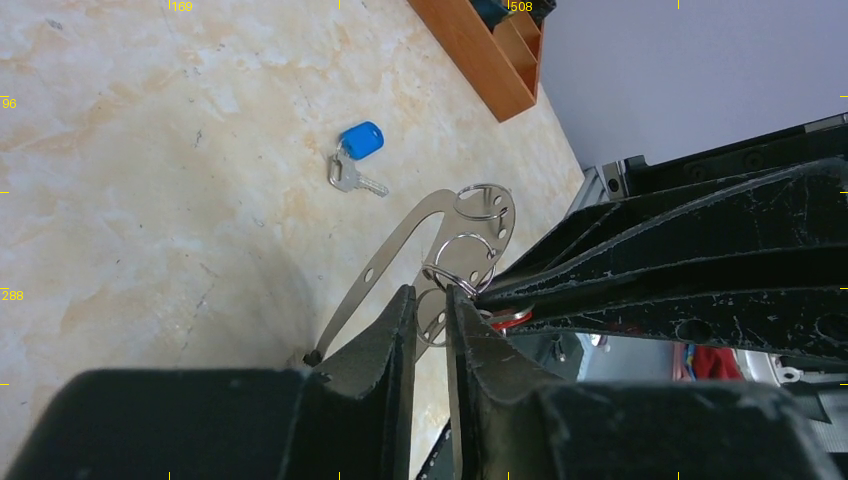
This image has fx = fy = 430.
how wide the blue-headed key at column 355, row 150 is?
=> 23 mm.
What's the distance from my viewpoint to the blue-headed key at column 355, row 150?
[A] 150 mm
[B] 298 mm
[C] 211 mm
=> [B]
